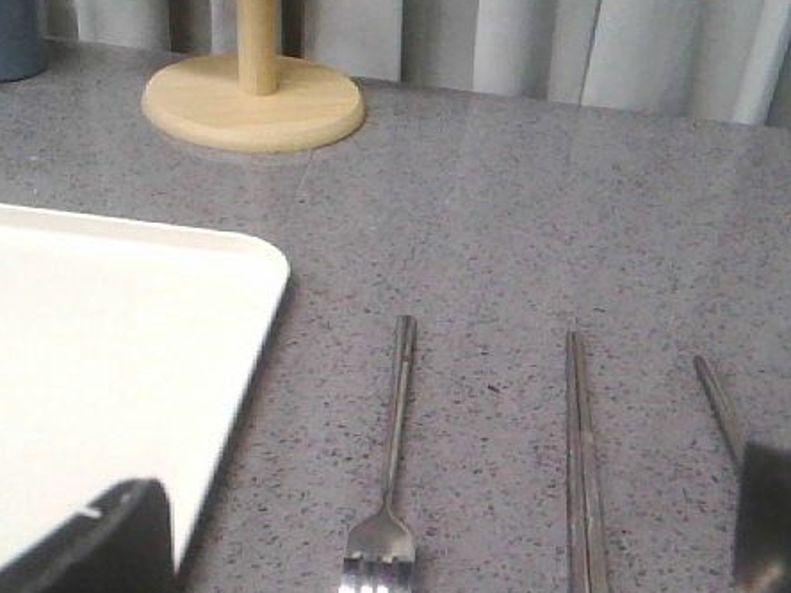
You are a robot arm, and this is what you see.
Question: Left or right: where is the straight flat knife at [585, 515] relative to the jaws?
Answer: right

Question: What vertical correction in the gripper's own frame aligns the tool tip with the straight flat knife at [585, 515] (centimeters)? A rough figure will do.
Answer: 13 cm down

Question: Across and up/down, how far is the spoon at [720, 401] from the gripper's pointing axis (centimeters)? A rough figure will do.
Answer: 12 cm right / 11 cm down

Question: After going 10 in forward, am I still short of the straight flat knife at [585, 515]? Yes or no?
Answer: no

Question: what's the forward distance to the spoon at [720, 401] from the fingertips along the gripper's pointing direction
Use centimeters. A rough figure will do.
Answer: 26 cm

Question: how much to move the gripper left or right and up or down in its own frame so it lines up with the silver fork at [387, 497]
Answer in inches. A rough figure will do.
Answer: 1 in left / 5 in down

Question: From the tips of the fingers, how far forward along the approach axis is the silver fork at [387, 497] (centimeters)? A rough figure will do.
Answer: 18 cm

